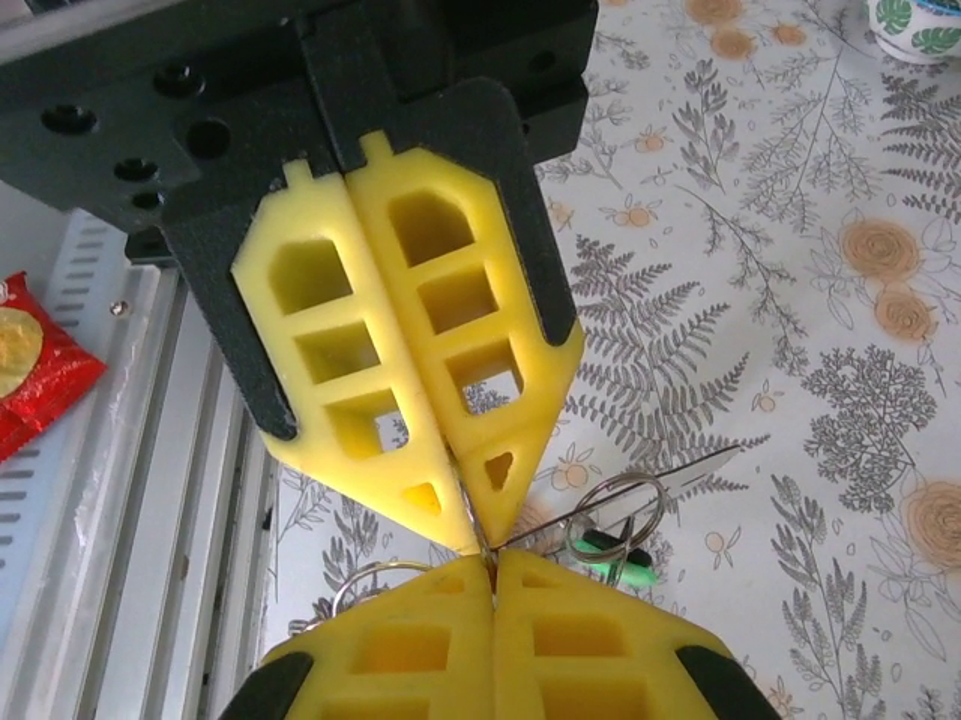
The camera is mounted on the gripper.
From the camera's viewpoint, on which side of the green key at 620,545 is the red packet at 32,362 not located: right or left? -> Right.
Would moving the red packet at 32,362 leftward in the camera view bring it horizontally closer to the green key at 620,545? -> No.
